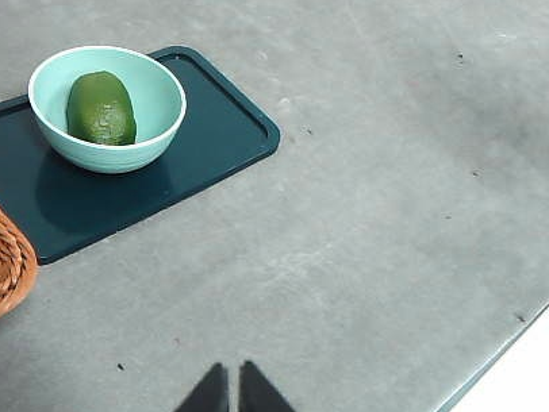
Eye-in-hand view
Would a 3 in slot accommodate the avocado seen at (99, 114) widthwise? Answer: yep
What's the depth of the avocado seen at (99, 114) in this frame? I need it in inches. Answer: about 18.7 in
